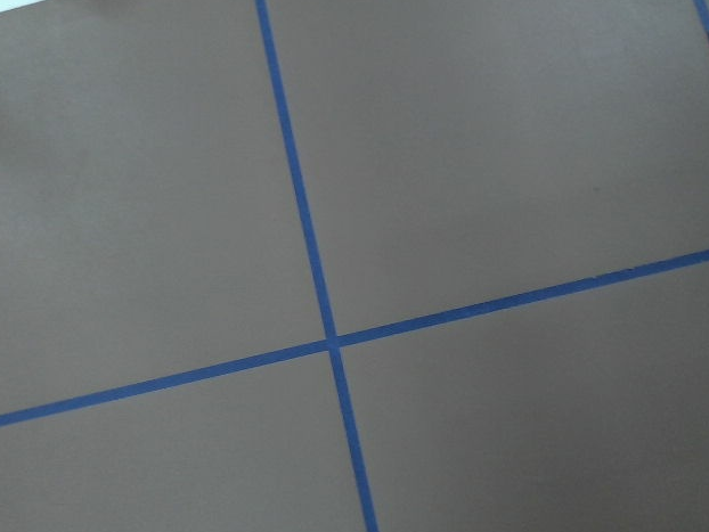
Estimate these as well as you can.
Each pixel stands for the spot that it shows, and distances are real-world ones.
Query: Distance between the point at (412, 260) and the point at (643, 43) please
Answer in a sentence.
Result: The direct distance between the point at (412, 260) and the point at (643, 43) works out to 0.296 m.
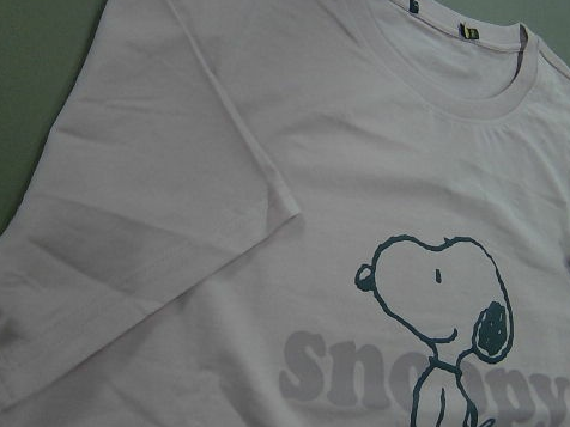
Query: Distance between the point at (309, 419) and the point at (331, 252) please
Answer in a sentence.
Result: The direct distance between the point at (309, 419) and the point at (331, 252) works out to 0.090 m.
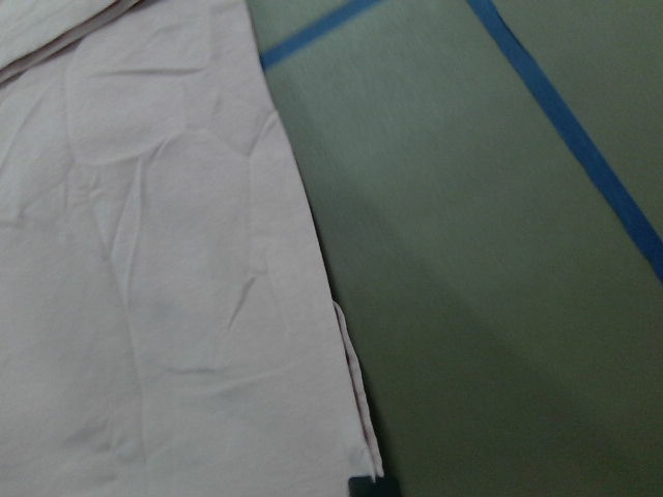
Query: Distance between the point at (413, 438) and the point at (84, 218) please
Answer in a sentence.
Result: The direct distance between the point at (413, 438) and the point at (84, 218) works out to 0.197 m.
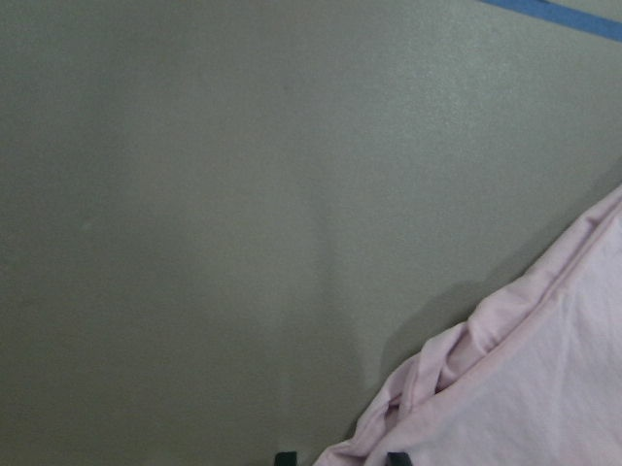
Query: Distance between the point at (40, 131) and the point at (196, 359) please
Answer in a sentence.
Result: The direct distance between the point at (40, 131) and the point at (196, 359) works out to 0.104 m.
